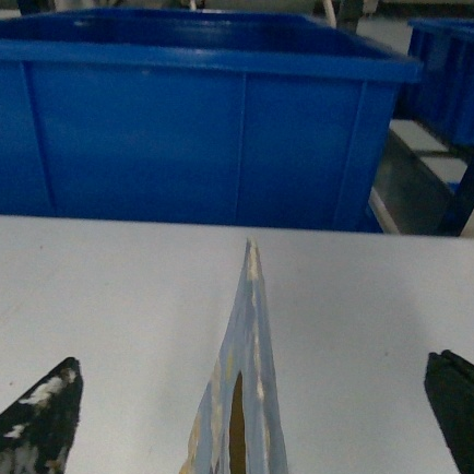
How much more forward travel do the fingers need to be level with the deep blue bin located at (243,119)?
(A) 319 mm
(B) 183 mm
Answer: (A) 319 mm
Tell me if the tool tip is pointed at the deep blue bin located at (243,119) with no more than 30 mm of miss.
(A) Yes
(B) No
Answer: (A) Yes
